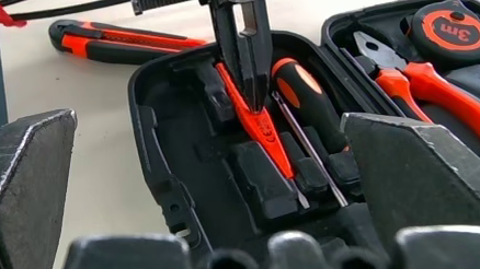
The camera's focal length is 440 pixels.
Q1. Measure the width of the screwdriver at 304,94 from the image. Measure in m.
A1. Approximately 0.023 metres.

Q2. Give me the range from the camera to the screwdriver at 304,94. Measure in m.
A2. 0.283 metres.

